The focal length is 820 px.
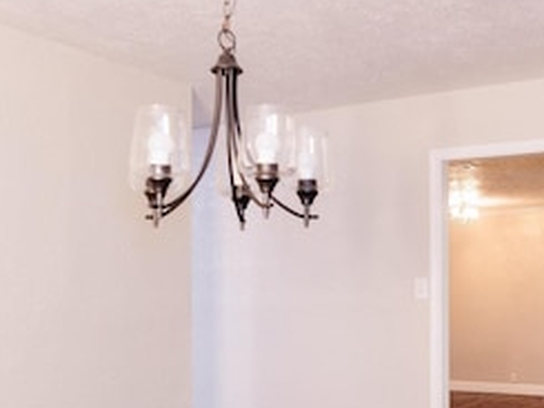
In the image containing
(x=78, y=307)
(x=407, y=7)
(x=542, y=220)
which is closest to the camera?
(x=407, y=7)

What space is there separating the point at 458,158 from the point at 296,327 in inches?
56.4

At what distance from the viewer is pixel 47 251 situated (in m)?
3.67

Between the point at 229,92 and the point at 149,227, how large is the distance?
1930 millimetres

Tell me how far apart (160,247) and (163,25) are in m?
1.19

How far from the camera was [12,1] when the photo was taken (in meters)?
3.27

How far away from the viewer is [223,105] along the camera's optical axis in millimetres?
2491

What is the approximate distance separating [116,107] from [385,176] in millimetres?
1584

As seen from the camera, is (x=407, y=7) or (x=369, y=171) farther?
(x=369, y=171)

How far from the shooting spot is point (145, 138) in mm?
2308

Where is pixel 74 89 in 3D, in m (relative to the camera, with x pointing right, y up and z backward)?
(-0.87, 0.50, -3.85)

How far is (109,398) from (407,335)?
168 cm

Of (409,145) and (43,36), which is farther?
(409,145)

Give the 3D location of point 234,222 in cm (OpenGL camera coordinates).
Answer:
(-23, -13, -533)

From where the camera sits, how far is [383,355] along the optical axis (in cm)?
464

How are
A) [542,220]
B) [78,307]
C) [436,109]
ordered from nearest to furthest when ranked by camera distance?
[78,307], [436,109], [542,220]

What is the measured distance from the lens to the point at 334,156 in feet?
16.3

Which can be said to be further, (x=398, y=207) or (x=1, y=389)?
(x=398, y=207)

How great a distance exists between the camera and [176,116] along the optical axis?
2.29 metres

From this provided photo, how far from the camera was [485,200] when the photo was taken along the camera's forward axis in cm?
927

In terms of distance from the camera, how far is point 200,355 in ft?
17.8

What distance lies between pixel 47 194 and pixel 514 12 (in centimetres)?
210

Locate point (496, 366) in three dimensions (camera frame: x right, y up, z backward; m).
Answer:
(2.79, -2.03, -9.86)
